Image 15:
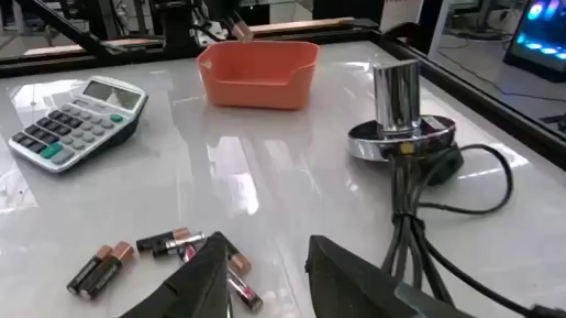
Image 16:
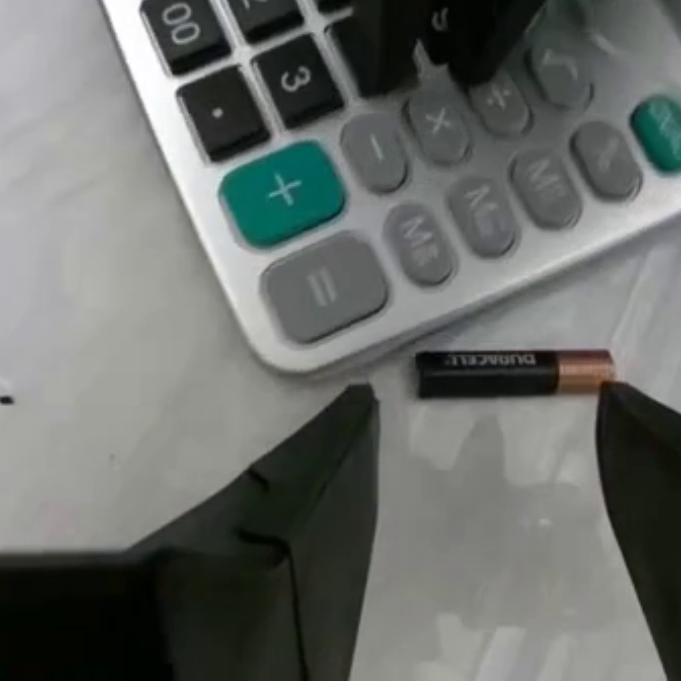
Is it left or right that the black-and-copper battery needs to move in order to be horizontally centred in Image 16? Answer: left
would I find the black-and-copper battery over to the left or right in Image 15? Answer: left
